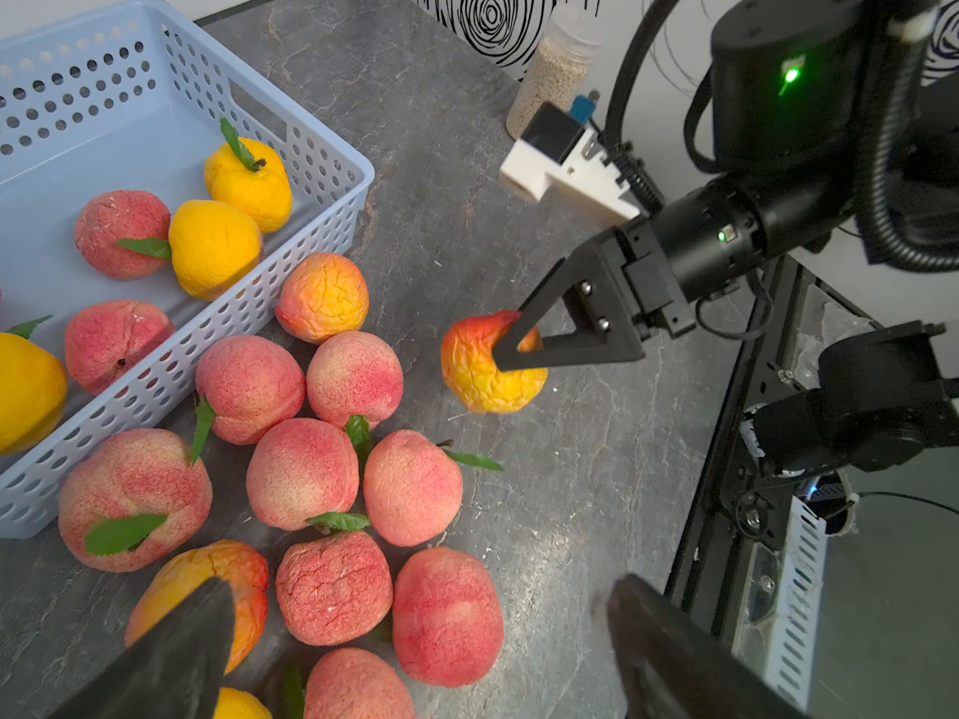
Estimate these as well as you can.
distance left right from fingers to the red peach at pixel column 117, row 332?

19.1 centimeters left

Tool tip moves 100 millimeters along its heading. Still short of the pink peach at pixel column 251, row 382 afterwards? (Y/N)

Y

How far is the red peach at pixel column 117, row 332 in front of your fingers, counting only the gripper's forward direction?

Approximately 17.6 centimeters

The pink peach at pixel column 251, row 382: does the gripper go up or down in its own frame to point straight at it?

Down

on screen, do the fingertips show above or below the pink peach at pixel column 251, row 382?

Below

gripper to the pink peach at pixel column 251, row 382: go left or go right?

Left

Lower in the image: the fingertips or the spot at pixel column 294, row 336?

The fingertips

